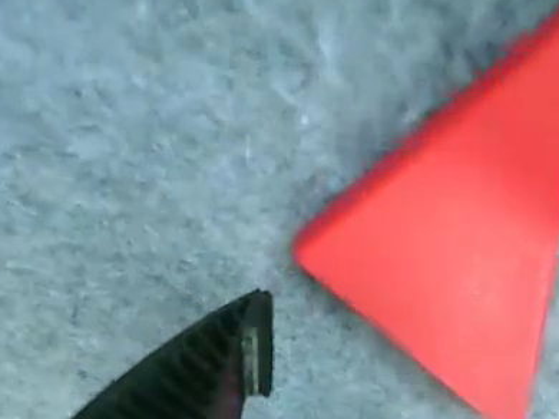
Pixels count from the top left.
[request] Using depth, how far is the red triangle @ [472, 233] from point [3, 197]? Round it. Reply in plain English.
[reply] About 3 in apart.
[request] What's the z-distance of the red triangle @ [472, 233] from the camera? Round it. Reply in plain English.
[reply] 5 in, roughly.
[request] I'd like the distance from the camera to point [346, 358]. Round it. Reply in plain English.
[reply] I'd say 6 in.
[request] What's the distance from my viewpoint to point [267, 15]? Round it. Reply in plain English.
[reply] 4 in, roughly.
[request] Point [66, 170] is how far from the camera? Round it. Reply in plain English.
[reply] It's about 5 in away.
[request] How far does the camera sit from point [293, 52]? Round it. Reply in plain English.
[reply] Looks like 4 in.
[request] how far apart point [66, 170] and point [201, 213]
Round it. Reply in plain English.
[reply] roughly 1 in
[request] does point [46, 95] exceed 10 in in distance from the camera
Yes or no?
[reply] no
